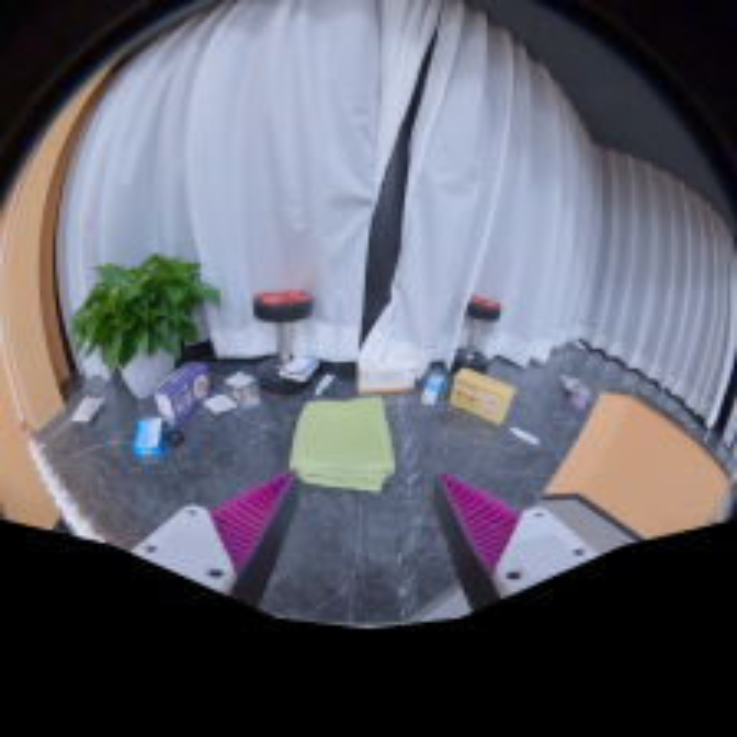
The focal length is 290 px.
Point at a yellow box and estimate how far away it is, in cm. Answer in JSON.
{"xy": [485, 396], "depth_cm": 74.3}
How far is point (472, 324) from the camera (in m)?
0.98
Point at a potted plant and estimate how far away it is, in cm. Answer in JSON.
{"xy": [143, 314], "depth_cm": 48.8}
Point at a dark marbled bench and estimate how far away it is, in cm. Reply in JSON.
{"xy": [363, 560], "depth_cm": 37.9}
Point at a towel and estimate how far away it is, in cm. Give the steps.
Position in the image: (343, 445)
Endpoints: (294, 445), (389, 445)
Size in the image = 389 − 294 = 95 px
True size ≈ 19.2 cm
Depth = focal length × true size ÷ size in the image = 290 × 19.2 ÷ 95 = 58.6 cm
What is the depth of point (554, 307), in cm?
101.4
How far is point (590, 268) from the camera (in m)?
1.35
